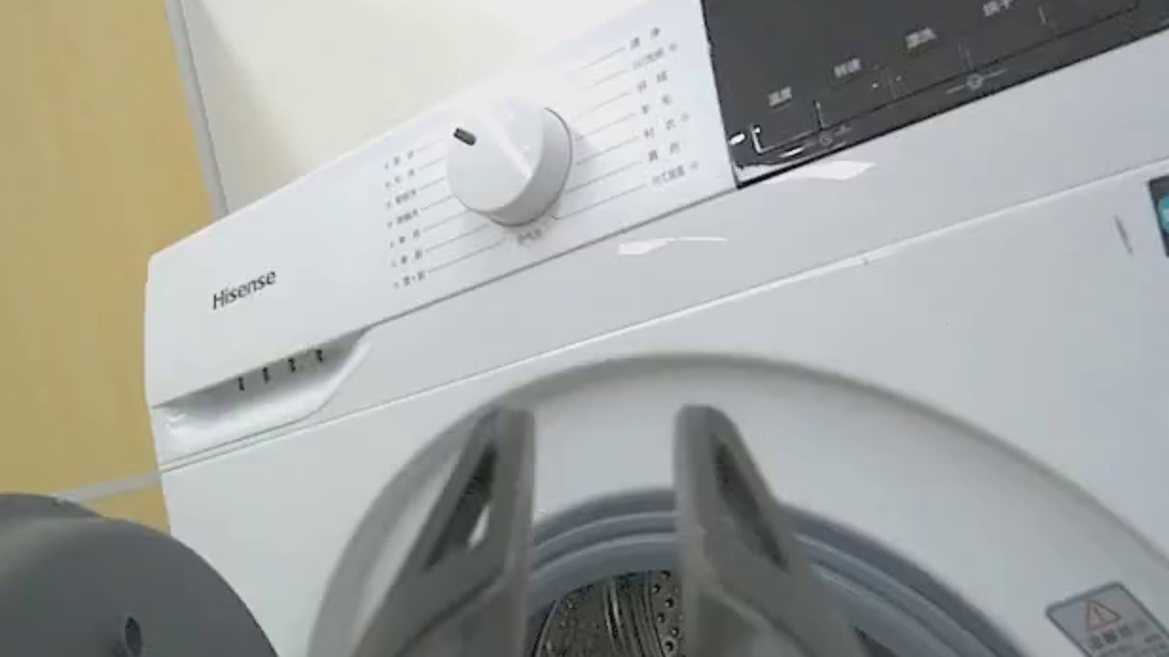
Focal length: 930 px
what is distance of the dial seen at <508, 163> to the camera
38.9 centimetres
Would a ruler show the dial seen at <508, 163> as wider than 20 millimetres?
Yes
